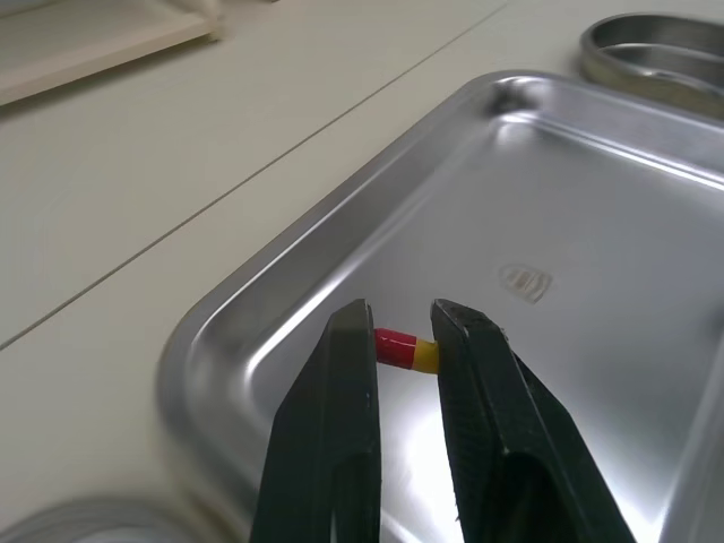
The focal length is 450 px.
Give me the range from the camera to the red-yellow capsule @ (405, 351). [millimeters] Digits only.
92
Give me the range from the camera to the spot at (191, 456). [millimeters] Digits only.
141
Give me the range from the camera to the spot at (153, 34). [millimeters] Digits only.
357
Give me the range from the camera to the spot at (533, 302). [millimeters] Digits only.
205
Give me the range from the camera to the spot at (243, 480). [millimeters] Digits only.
137
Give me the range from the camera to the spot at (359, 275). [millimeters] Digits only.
217
